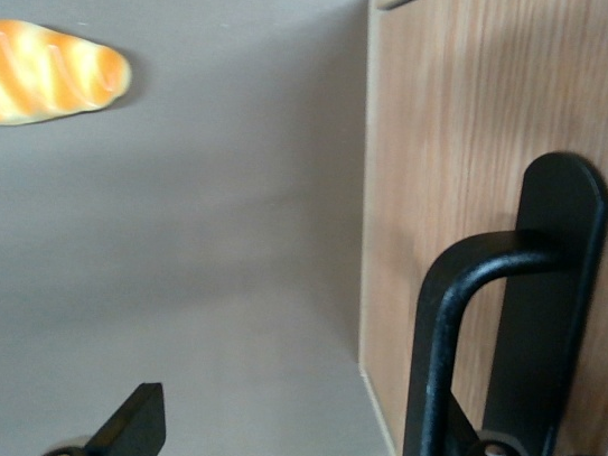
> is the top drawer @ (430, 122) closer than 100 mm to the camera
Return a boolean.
false
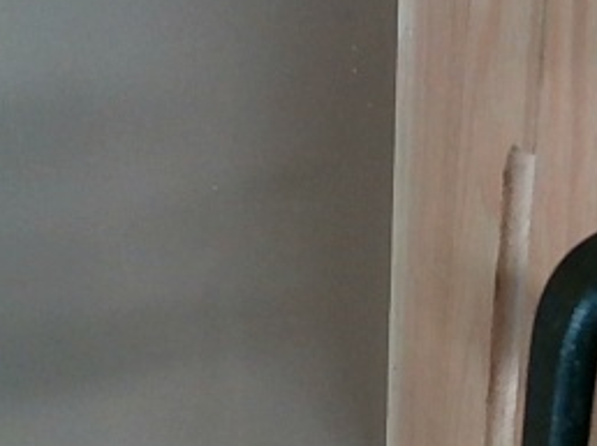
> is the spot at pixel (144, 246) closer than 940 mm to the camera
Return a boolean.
true
